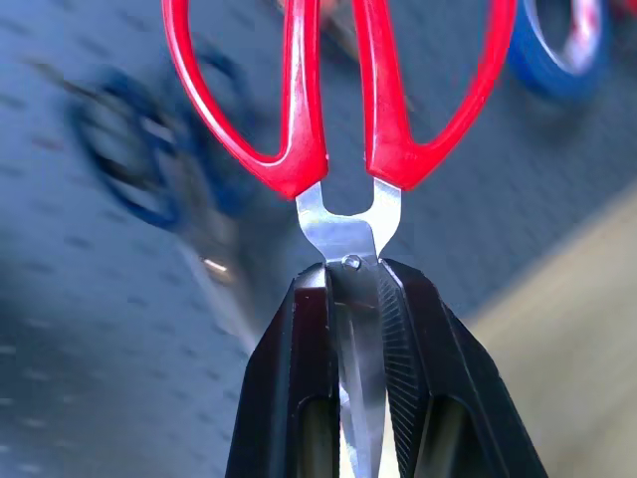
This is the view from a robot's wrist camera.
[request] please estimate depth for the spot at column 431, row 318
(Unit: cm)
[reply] 7.1
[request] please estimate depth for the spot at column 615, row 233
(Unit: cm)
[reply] 33.0
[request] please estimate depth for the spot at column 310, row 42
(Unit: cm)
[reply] 9.0
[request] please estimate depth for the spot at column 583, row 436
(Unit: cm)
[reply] 23.1
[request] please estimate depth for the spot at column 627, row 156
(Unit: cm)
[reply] 37.9
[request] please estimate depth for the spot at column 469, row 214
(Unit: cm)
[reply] 33.7
